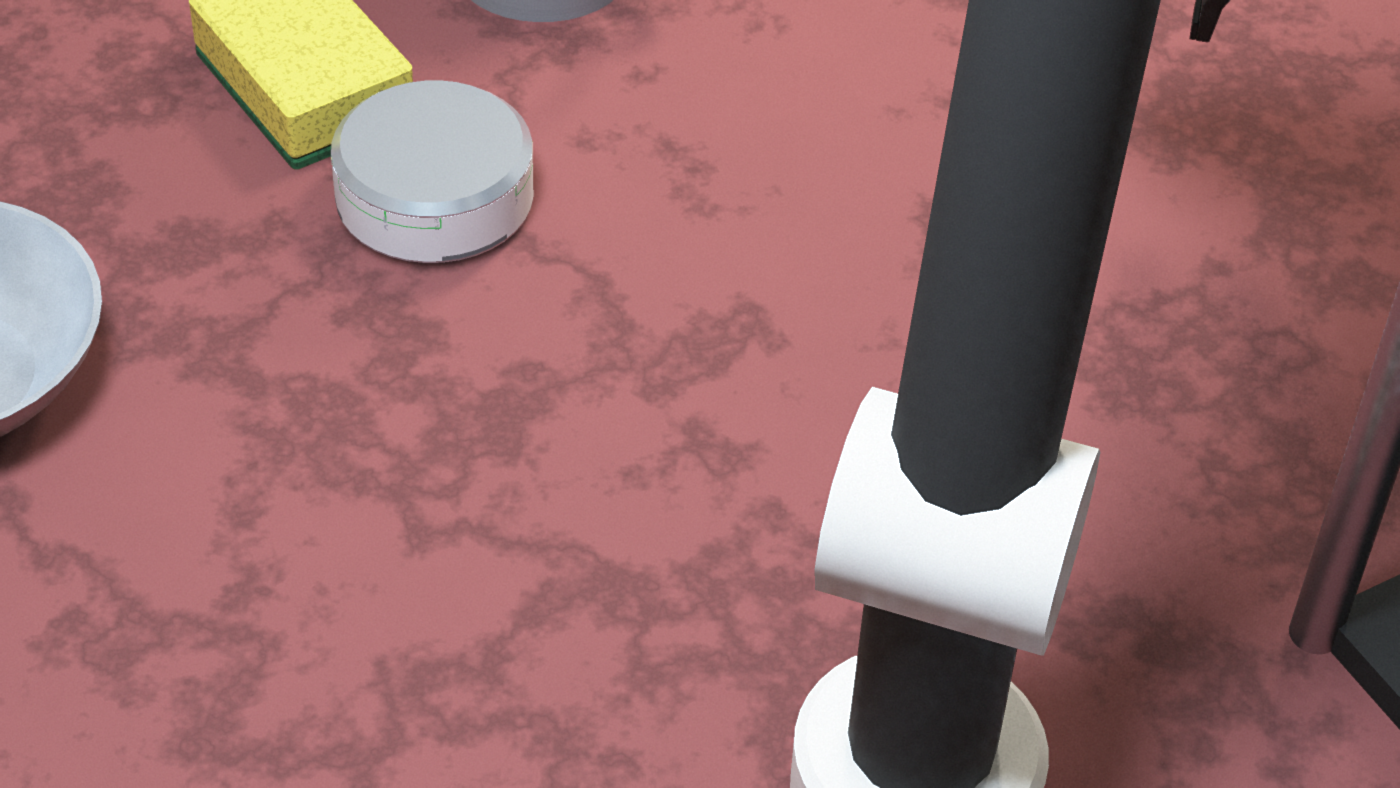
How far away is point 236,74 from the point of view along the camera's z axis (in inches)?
45.76

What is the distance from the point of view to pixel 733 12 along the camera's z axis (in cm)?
123.4

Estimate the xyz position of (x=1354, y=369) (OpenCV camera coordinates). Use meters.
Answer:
(0.270, -0.010, 1.090)

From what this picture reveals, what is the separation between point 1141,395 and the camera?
1.08 meters

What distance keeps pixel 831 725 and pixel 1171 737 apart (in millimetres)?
134

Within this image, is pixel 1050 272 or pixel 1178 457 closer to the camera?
pixel 1050 272

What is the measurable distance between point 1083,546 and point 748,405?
0.15 m

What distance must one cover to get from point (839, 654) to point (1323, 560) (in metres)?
0.18

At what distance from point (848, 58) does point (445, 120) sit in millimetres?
202

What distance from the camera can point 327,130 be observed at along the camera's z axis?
1.15 meters

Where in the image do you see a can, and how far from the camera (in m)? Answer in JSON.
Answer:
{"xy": [432, 171], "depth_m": 1.102}

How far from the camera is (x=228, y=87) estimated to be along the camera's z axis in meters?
1.18

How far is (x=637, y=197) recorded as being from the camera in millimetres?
1146

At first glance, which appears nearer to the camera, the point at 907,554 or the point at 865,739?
the point at 907,554

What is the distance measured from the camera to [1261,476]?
1.05m

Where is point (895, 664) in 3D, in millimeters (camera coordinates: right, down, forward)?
(63, 87, 850)

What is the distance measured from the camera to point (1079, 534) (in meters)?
0.84
